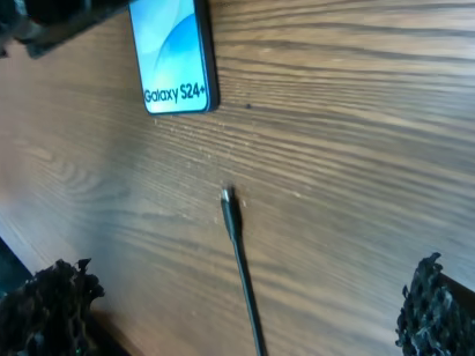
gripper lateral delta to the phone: Left 5.1 cm
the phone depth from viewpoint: 23.2 cm
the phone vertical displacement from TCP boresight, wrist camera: Up 4.9 cm
